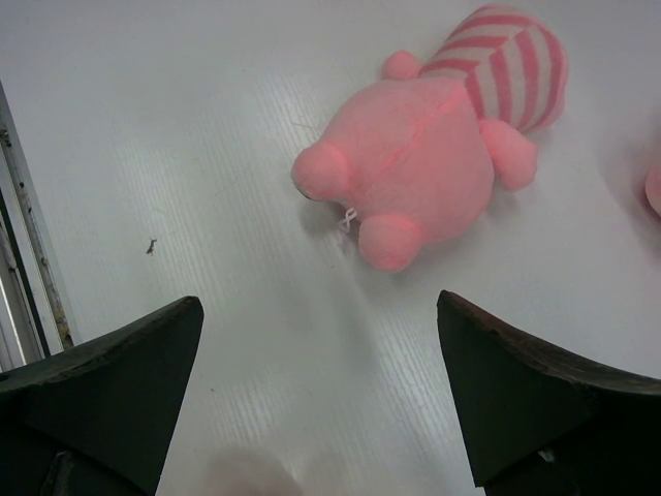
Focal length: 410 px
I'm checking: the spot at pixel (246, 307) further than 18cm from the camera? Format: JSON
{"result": true}
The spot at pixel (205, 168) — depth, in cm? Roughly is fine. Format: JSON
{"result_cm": 32}
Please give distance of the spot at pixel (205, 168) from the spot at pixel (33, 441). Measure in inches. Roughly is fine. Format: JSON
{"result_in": 11}
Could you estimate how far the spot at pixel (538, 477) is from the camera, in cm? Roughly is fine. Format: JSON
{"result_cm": 8}
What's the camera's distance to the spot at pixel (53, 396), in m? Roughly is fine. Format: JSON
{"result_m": 0.07}
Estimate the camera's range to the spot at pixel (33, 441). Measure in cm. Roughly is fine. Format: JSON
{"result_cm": 7}
